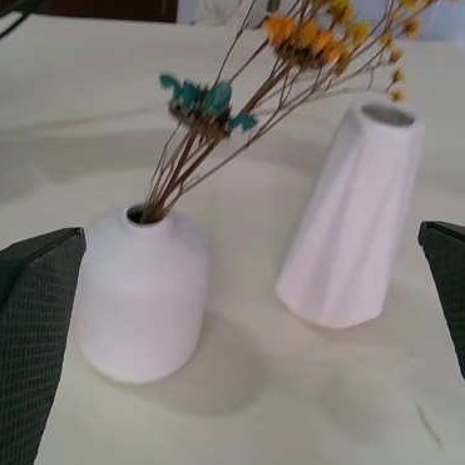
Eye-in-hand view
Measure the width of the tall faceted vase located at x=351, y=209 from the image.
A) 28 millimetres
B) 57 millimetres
B) 57 millimetres
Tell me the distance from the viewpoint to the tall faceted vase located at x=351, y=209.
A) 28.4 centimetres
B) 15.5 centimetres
A) 28.4 centimetres
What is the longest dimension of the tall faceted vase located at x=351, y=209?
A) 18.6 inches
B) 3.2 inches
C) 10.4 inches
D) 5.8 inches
D) 5.8 inches
